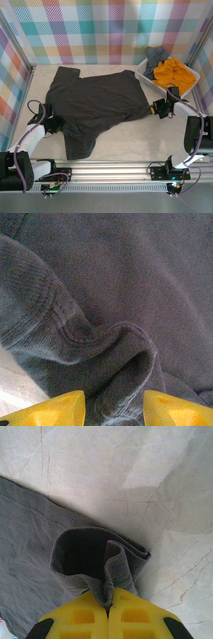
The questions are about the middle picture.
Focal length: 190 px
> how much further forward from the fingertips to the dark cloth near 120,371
1.0 inches from the fingertips.
